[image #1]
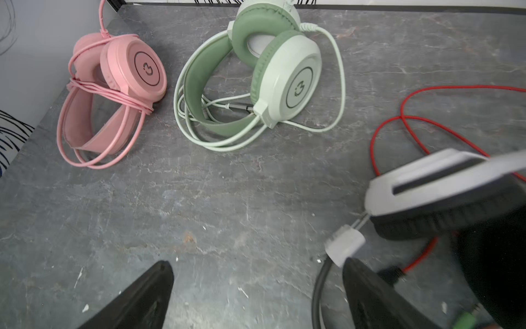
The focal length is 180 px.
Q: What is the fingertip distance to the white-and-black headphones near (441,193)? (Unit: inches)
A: 5.5 in from the fingertips.
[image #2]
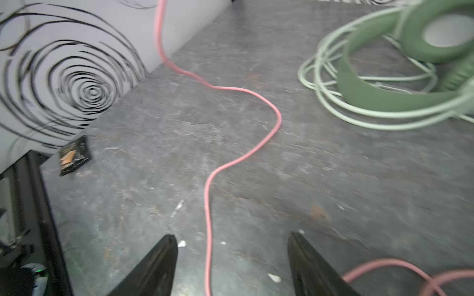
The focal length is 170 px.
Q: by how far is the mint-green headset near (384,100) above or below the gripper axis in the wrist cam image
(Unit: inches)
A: That's 1.8 in up, gripper frame.
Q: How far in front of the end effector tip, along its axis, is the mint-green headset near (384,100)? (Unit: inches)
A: Approximately 5.2 in.
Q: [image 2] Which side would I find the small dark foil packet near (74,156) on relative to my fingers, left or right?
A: I'm going with left.
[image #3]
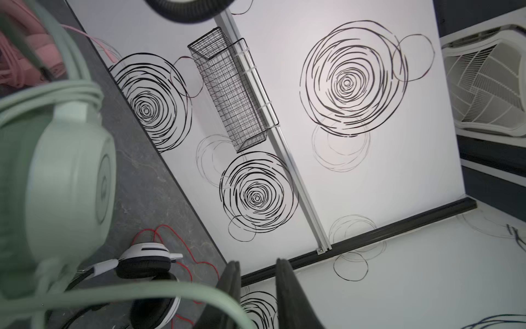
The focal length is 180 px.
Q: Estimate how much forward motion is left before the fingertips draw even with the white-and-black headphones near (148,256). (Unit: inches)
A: Something like 7.5 in.
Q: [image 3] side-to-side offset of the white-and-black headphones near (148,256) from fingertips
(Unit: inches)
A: For the white-and-black headphones near (148,256): 8.4 in left.
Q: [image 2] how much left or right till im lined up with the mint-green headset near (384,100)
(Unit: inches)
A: Something like 7.2 in right.
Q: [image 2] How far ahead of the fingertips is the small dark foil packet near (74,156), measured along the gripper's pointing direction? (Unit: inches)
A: Around 8.8 in to go.
